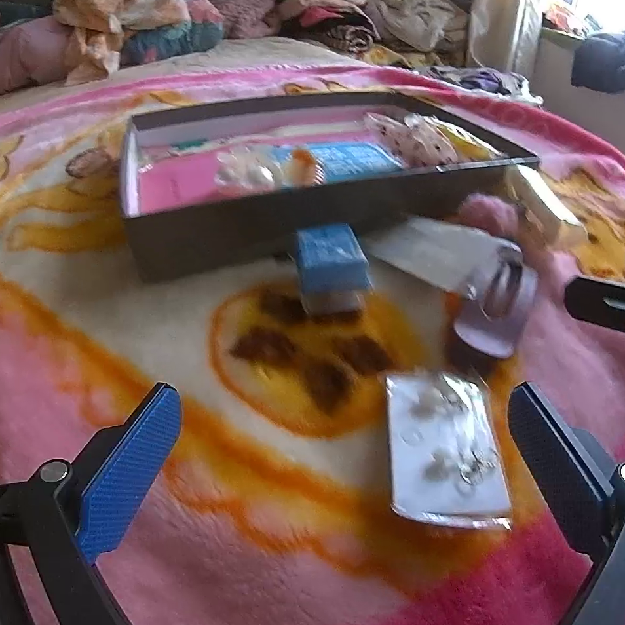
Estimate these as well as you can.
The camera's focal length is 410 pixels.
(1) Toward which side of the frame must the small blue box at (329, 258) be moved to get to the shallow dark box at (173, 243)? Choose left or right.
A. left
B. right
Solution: A. left
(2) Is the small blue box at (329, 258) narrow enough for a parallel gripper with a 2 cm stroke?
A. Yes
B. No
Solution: B. No
